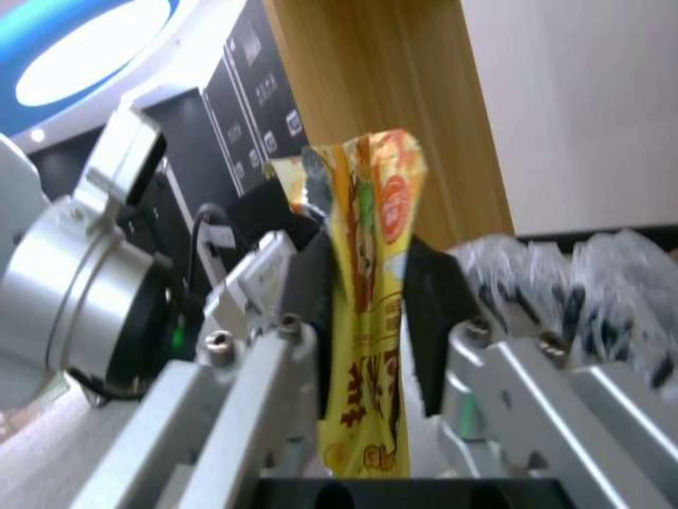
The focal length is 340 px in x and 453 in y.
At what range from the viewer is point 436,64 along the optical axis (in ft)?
1.850

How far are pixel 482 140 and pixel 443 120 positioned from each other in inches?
4.06

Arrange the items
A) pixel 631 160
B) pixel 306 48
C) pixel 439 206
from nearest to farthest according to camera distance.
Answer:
pixel 306 48, pixel 439 206, pixel 631 160

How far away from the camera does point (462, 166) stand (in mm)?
594

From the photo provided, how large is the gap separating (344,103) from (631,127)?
0.643 metres

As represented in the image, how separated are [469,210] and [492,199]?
0.071 meters

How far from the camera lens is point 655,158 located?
0.694m

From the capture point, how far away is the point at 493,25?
2.734ft

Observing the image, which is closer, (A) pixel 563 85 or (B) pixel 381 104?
(B) pixel 381 104

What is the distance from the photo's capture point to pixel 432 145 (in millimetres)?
555

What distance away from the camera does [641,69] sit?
0.662 metres

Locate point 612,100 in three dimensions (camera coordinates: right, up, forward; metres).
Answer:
(0.570, 0.238, 0.713)

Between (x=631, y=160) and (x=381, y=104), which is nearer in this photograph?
(x=381, y=104)

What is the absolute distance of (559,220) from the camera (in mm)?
882

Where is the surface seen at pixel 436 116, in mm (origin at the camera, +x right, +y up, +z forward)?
(159, 167, 563)

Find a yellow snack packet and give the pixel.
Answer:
[367, 296]

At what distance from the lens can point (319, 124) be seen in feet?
1.470

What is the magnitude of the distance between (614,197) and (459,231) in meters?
0.465
